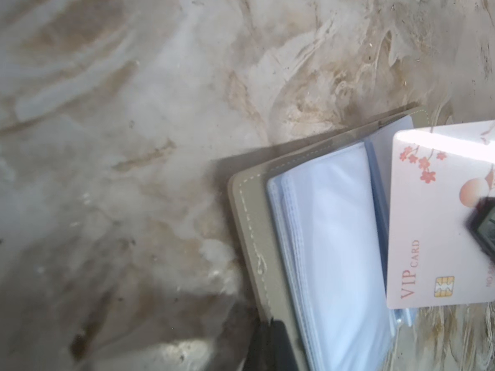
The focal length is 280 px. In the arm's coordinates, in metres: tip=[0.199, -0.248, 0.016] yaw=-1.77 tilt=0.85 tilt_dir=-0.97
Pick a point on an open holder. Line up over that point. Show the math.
Open holder: at (250, 228)
Spot straight below the gripper: (251, 334)
Error right in the image ≈ -0.007 m
Error up in the image ≈ 0.035 m
Image right, in the arm's axes = (cos(yaw), sin(yaw)) = (cos(-1.77), sin(-1.77)) = (-0.198, -0.980)
Image up, in the arm's axes = (-sin(yaw), cos(yaw)) = (0.980, -0.198)
Move = error right × image right + error up × image up = -0.007 × (-0.198, -0.980) + 0.035 × (0.980, -0.198) = (0.036, 0.000) m
Target = tip + move = (0.199, -0.248) + (0.036, 0.000) = (0.235, -0.248) m
Length of the move = √(0.036² + 0.000²) = 0.036 m
Lined up to begin with (within 0.02 m)? 0.036 ≥ 0.02, so no
